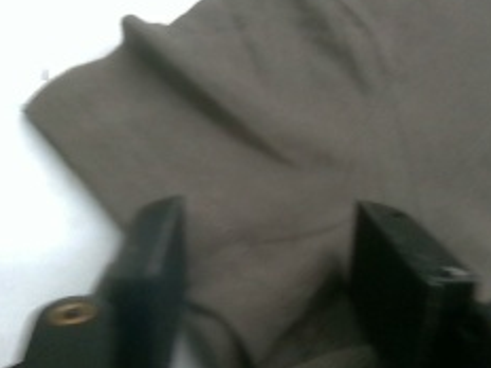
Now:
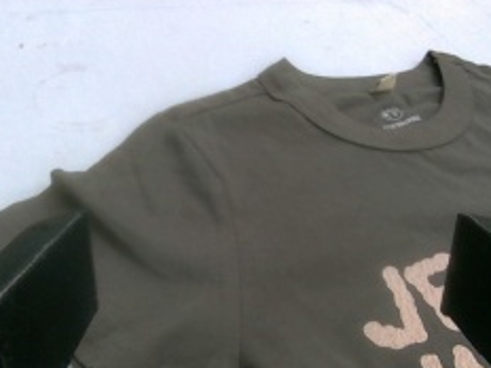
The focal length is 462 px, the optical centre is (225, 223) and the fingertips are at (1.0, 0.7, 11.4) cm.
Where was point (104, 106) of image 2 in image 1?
out of view
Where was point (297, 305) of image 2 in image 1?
out of view
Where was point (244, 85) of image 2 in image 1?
out of view
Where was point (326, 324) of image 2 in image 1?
out of view
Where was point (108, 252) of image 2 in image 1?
[209, 129]
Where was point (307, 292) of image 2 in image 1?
out of view
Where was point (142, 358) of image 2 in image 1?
[277, 289]
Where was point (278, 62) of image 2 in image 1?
out of view
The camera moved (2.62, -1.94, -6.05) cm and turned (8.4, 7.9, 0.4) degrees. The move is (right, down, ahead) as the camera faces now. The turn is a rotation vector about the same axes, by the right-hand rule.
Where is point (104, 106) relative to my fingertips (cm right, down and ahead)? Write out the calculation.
Same point in image 1: out of view, so can't triangulate
Depth by eye ≈ 25.3 cm
Right of the camera = (x − centre x) × depth / focal length = (104 − 225) × 25.3 / 462 = -6.6 cm
Down from the camera = (y − centre y) × depth / focal length = (106 − 223) × 25.3 / 462 = -6.4 cm
Offset = (right, down, depth) − fingertips = (-6.6, -6.4, 25.3) − (1.0, 0.7, 11.4) = (-7.6, -7.1, 13.9) cm
Is that point where the fingertips would close? no
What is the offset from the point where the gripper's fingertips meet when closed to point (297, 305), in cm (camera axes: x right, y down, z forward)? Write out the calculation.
Same point in image 1: out of view, so can't triangulate
Depth by eye ≈ 19.0 cm
Right of the camera = (x − centre x) × depth / focal length = (297 − 225) × 19.0 / 462 = 3.0 cm
Down from the camera = (y − centre y) × depth / focal length = (305 − 223) × 19.0 / 462 = 3.4 cm
Offset = (right, down, depth) − fingertips = (3.0, 3.4, 19.0) − (1.0, 0.7, 11.4) = (2.0, 2.7, 7.6) cm
Is that point where the fingertips would close? no
